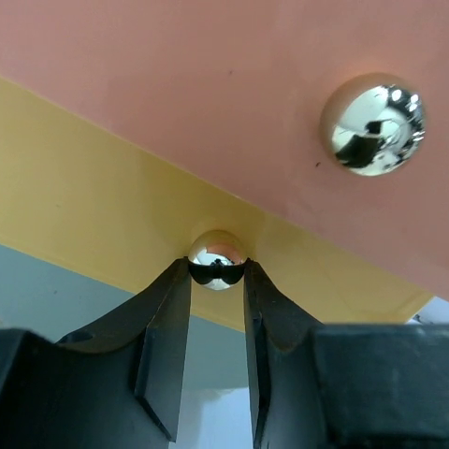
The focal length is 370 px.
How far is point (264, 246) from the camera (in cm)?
14.4
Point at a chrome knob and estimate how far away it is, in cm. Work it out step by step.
Location: (373, 116)
Endpoints: (339, 88), (409, 158)
Size in the image = √((409 − 339)² + (158 − 88)²) = 99 px
True size ≈ 2.9 cm
Distance = focal length × true size ÷ size in the image = 370 × 2.9 ÷ 99 = 10.8 cm
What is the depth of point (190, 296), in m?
0.103
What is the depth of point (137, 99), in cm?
11.0
